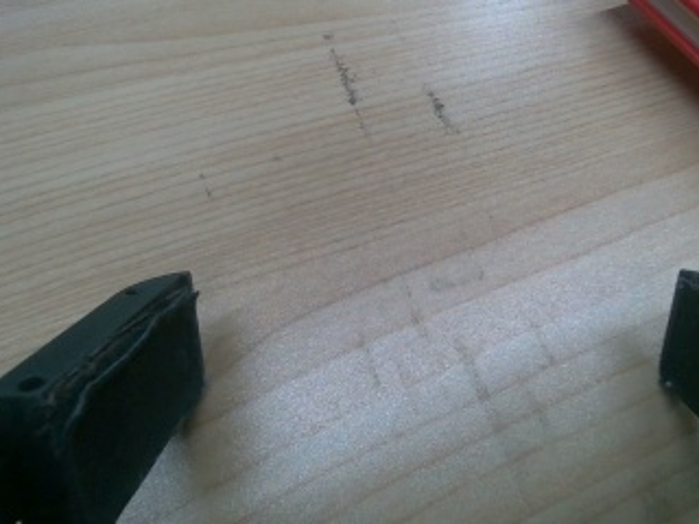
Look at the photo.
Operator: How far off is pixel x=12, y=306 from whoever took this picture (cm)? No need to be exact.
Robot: 11
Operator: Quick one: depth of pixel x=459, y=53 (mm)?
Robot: 136
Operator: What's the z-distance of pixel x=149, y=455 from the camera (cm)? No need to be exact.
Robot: 7
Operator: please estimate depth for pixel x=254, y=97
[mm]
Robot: 133
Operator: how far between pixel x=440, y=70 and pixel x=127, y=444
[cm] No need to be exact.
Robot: 12
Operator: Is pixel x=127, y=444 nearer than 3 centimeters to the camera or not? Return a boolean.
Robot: false
